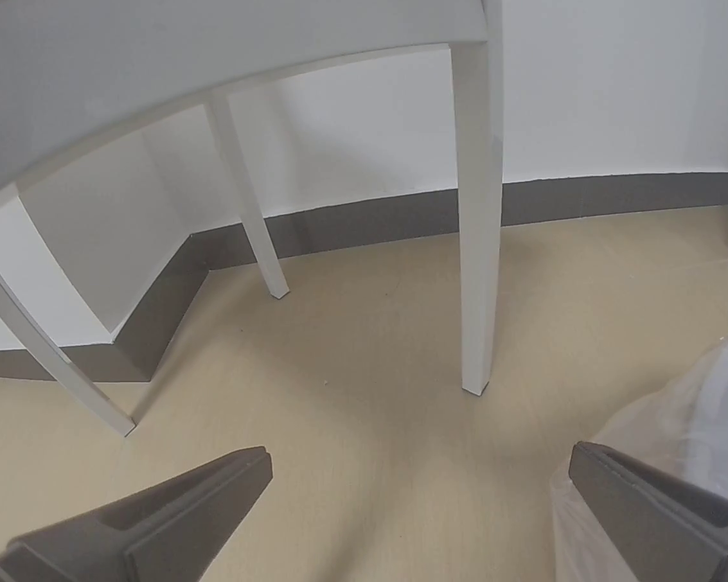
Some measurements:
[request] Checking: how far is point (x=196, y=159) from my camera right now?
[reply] 53.5 centimetres.
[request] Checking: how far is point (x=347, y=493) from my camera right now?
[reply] 30.9 centimetres.
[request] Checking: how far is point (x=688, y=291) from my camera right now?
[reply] 38.4 centimetres.
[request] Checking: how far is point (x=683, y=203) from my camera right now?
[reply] 53.2 centimetres.
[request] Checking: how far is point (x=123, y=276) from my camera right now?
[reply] 45.9 centimetres.
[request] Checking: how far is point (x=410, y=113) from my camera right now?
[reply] 48.1 centimetres.
